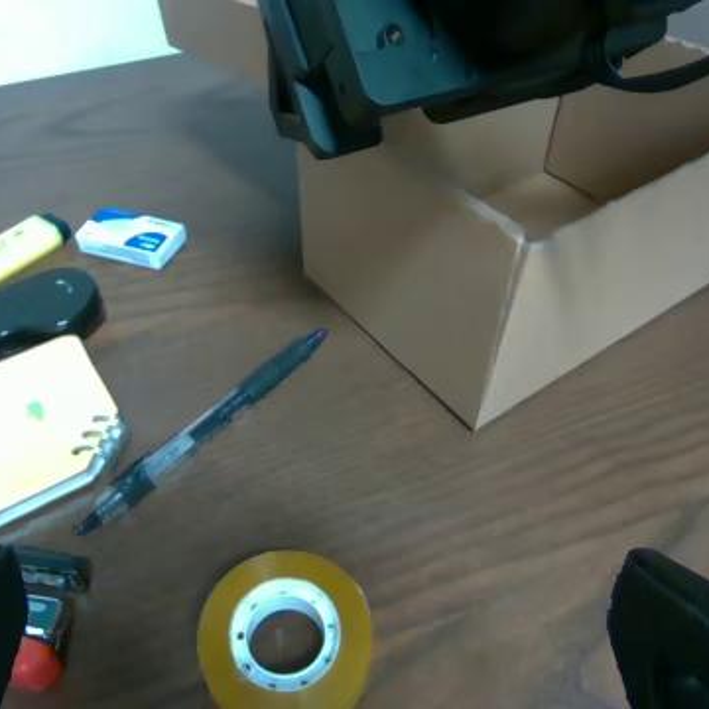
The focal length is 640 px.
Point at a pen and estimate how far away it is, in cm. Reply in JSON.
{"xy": [134, 483], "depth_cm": 25.3}
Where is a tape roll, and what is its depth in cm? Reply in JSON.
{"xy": [278, 581], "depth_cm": 21.4}
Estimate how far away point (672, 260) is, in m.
0.29
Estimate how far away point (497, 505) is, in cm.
25.2
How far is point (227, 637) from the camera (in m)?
0.20
